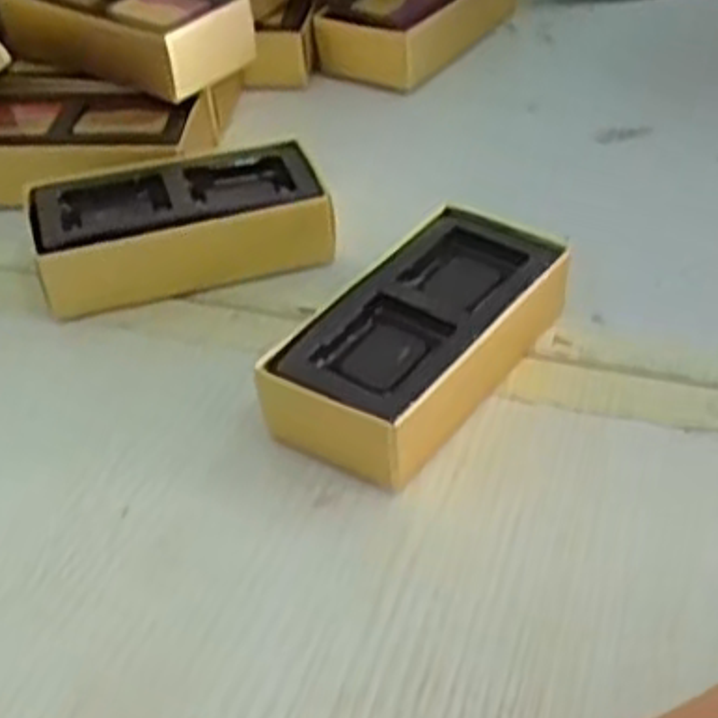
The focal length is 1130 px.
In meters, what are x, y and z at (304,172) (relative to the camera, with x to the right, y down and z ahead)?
(-0.022, -0.077, 0.472)

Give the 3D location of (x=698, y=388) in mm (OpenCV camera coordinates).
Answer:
(120, 10, 392)

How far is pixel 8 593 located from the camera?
346mm

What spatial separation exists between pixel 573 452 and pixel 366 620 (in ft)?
0.308

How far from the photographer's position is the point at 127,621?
1.095 feet

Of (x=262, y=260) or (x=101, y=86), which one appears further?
(x=101, y=86)

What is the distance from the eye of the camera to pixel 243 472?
37.9cm

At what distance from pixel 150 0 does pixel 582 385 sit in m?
0.284

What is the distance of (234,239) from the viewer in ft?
1.440

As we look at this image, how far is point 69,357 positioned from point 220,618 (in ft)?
0.461

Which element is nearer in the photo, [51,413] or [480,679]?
[480,679]

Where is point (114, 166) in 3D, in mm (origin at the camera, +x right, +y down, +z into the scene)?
(-101, -79, 477)

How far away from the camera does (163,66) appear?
504 mm

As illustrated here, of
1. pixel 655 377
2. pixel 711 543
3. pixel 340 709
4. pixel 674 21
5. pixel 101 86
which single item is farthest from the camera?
pixel 674 21

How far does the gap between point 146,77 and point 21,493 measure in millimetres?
219

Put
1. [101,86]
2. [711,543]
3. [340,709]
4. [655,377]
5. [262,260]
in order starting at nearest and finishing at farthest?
[340,709] → [711,543] → [655,377] → [262,260] → [101,86]

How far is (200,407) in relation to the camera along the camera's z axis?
0.406 metres

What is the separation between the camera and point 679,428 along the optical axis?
0.380 meters

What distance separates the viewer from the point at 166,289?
0.449 metres

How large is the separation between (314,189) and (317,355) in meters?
0.100

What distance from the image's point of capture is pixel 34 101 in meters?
0.535

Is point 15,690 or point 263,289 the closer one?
point 15,690
